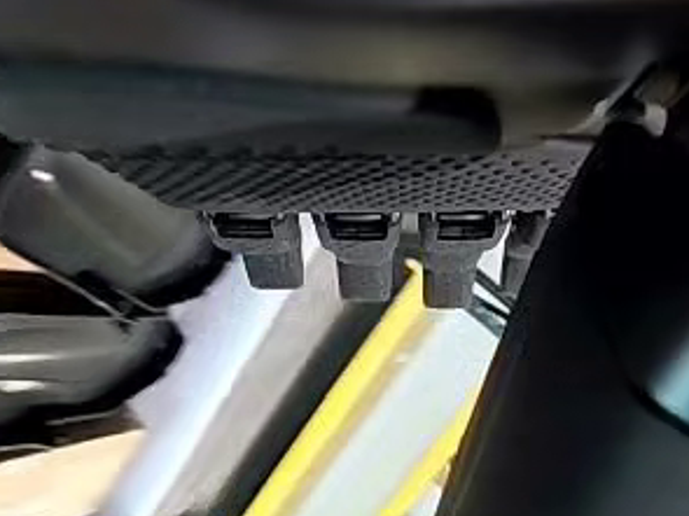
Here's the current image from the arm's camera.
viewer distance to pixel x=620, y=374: 0.05 m.
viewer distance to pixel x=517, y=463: 0.06 m.
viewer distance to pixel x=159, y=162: 0.08 m.
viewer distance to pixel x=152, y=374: 0.71 m.
